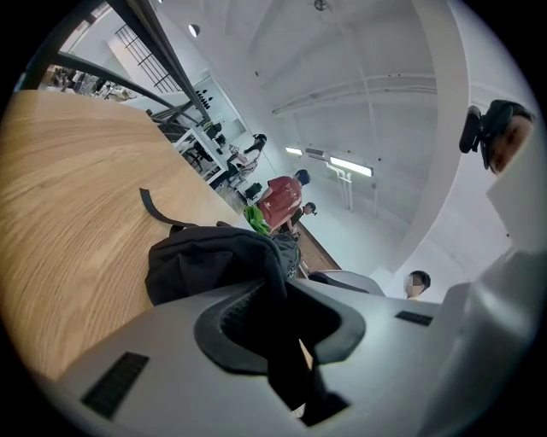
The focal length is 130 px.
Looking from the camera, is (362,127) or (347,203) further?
(347,203)

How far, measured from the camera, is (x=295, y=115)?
12.498ft

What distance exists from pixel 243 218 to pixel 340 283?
0.376 meters

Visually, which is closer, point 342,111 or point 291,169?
point 342,111

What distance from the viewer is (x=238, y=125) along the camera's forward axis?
5.372 m

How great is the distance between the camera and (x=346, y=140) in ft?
8.994

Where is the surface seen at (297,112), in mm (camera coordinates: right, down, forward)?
(772, -3466, 3526)

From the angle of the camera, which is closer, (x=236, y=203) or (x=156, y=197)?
(x=156, y=197)

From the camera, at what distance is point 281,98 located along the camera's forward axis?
371.6cm

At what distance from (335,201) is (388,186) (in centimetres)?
176.6

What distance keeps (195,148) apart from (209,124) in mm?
669

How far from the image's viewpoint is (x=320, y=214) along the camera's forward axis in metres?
3.967

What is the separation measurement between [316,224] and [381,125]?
297.0 cm

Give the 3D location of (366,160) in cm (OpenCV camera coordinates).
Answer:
(219.0, -134.7, 255.7)

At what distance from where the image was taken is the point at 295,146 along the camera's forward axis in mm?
5215

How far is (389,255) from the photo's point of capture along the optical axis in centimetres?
234.9

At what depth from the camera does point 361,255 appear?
270.2 cm

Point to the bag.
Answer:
(214, 260)
